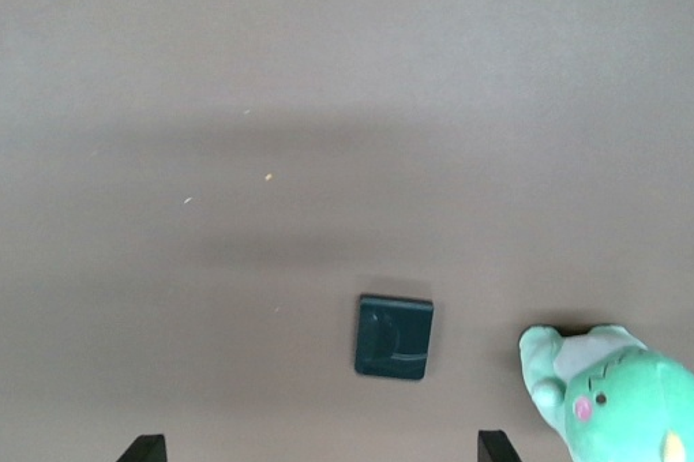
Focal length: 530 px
How far left or right of the fingertips is the green plush toy at (627,419)?
197 mm right
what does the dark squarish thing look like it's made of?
shiny hard plastic, by the look of it
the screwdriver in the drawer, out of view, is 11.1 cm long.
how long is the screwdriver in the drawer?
it's 11.1 cm long.
How far ahead of your fingertips is the green plush toy at (627,419), counting only the way the gripper faces?
184 mm
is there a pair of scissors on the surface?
no, there aren't any scissors in view.
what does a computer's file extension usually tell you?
the type of file
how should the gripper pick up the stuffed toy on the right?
close gently around its body, since it's soft and will squish a bit.
